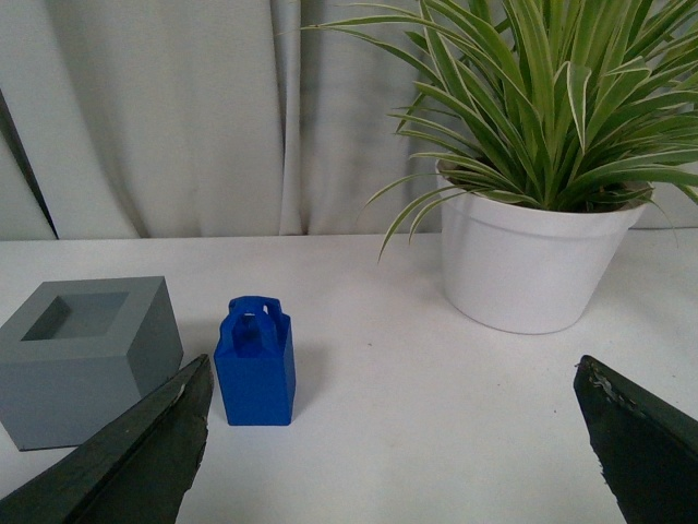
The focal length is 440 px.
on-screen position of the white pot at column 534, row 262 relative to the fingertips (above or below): above
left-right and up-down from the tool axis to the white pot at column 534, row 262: 6 inches right / 4 inches down
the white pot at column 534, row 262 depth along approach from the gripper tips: 9 inches
